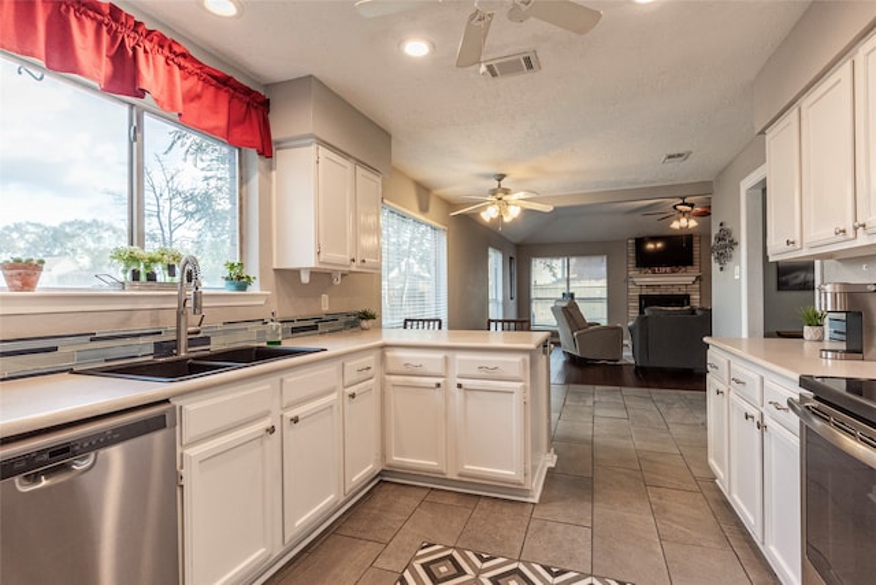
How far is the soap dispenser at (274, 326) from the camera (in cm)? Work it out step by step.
Endpoints: (273, 311), (274, 345)
Real span ≈ 20.0 cm
Span in the image = sqrt((274 - 273)^2 + (345 - 311)^2) = 34 px
Focal length ≈ 430 px
Distance = focal length * real span / span in the image = 430 * 20.0 / 34 = 252.9 cm
